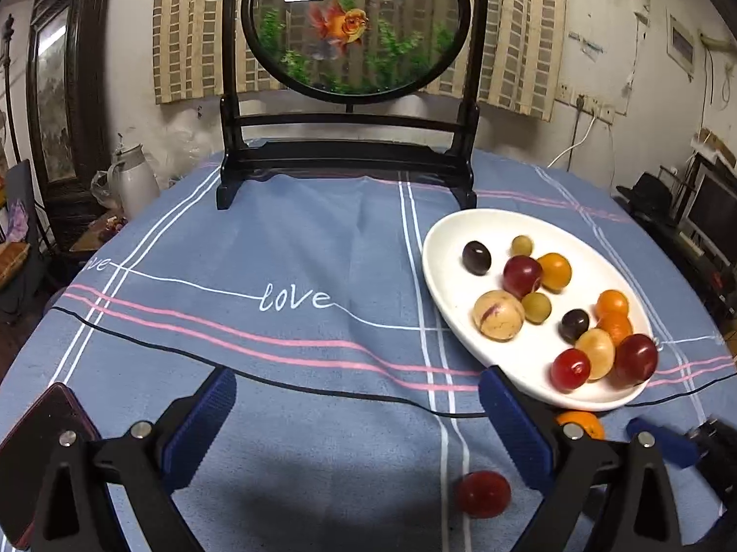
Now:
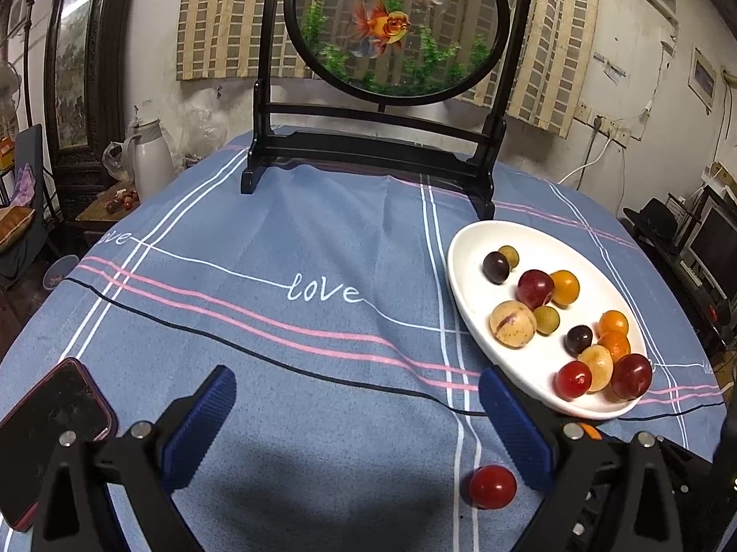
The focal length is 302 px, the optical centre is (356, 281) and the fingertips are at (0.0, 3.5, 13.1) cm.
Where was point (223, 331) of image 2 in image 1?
[196, 347]
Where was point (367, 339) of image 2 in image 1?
[337, 345]
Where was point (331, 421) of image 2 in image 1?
[304, 432]
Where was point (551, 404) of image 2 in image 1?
[547, 399]
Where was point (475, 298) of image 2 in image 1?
[455, 292]
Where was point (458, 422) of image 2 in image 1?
[441, 427]
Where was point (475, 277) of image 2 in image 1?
[454, 270]
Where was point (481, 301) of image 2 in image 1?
[462, 294]
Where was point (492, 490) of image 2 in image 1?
[483, 498]
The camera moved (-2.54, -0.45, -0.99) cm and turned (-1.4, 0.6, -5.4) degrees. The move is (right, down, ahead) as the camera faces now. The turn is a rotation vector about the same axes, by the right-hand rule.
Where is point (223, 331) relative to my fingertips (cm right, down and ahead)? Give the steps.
Match in image 1: (196, 347)
Lens distortion: too large to triangulate
Estimated depth ≈ 20.6 cm
Right of the camera ≈ -9.8 cm
Down from the camera ≈ 3.7 cm
Offset = (right, down, depth) - fingertips = (-9.8, 3.7, 20.6) - (0.0, 3.5, 13.1) = (-9.8, 0.2, 7.5) cm
Is that point where the fingertips would close? no
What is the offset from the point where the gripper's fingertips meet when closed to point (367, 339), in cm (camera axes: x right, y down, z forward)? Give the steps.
Match in image 1: (337, 345)
Lens distortion: small
Without the rotation = (337, 345) rotated by (1.4, -0.6, 5.4) degrees = (328, 335)
Parallax in x = 328 - 367 = -39 px
Pixels from centre = 328 - 356 = -28 px
Depth = (focal length · move right - pixels from centre · move ahead) / parallax = (302 · (-2.54) - (-28) · (-0.99)) / (-39) = (-767.08 - 27.72) / (-39) = -794.8 / (-39) = 20.4 cm
Right of the camera = (x - centre x) · depth / focal length = (367 - 356) · 20.4 / 302 = 0.7 cm
Down from the camera = (y - centre y) · depth / focal length = (339 - 281) · 20.4 / 302 = 3.9 cm
Offset = (right, down, depth) - fingertips = (0.7, 3.9, 20.4) - (0.0, 3.5, 13.1) = (0.7, 0.4, 7.3) cm
Is that point where the fingertips would close? no
